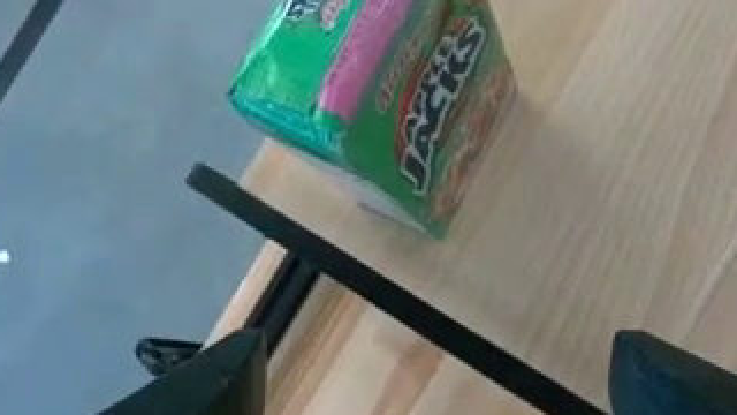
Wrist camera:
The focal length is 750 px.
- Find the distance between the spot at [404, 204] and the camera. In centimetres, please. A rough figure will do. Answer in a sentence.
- The z-distance from the camera to the spot at [404, 204] is 25 centimetres.
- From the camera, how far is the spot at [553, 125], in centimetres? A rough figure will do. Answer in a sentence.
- The depth of the spot at [553, 125] is 30 centimetres.
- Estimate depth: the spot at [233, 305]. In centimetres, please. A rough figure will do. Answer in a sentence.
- Seen from the camera, the spot at [233, 305] lies at a depth of 49 centimetres.
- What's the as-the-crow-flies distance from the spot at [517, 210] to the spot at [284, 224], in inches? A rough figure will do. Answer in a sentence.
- The Euclidean distance from the spot at [517, 210] to the spot at [284, 224] measures 4 inches.
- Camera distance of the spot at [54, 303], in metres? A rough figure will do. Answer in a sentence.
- From where the picture was taken, the spot at [54, 303] is about 1.59 metres away.
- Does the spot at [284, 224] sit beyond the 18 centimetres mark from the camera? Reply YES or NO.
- YES.
